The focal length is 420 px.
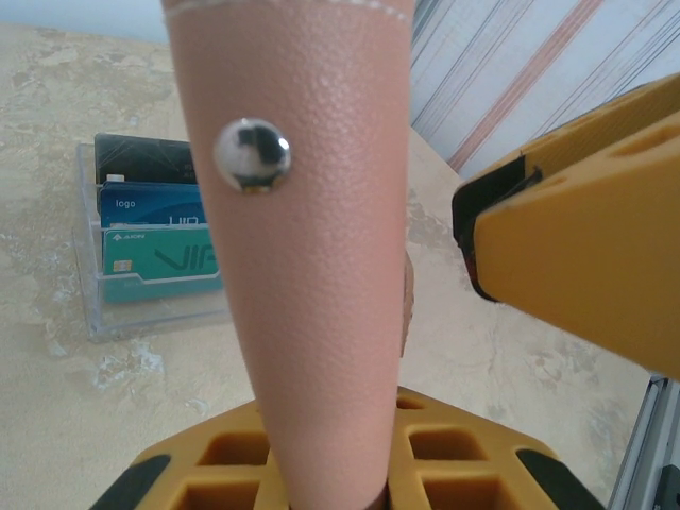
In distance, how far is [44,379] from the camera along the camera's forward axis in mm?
237

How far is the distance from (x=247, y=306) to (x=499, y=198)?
79 mm

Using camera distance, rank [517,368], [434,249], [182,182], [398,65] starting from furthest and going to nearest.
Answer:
[434,249] → [517,368] → [182,182] → [398,65]

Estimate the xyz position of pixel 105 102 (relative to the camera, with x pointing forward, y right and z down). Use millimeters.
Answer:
(409, -230, -149)

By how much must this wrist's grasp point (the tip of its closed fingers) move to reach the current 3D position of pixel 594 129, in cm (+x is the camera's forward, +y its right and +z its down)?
(0.4, 6.1, -6.3)

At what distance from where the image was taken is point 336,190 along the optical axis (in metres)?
0.038

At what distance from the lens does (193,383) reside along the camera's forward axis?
276 mm

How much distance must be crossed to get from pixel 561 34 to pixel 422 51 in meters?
0.240

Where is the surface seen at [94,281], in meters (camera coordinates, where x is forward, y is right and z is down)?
(0.287, -0.169, 0.020)

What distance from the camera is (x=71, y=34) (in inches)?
17.95

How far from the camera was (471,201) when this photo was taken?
0.340 feet

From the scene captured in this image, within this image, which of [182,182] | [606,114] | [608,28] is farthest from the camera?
[608,28]

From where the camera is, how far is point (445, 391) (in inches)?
14.75

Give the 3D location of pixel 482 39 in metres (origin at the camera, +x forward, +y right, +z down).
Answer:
(0.690, 0.247, -0.357)

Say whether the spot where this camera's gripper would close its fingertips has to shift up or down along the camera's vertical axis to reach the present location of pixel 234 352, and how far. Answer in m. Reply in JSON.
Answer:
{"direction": "down", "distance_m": 0.039}

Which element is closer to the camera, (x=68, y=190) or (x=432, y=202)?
(x=68, y=190)

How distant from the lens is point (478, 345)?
438 millimetres

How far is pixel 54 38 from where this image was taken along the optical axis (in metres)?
0.436

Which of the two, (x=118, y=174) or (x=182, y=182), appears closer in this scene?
(x=118, y=174)

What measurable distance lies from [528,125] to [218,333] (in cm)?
60.2

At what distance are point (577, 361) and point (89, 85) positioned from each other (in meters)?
0.634

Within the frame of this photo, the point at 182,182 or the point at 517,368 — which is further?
the point at 517,368

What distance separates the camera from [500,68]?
0.679m

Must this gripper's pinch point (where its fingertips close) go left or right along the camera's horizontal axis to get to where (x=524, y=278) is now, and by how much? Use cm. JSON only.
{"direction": "right", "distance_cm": 3.1}

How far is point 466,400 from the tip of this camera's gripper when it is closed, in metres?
0.327

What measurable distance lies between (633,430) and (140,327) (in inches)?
21.20

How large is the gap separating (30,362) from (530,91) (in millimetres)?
719
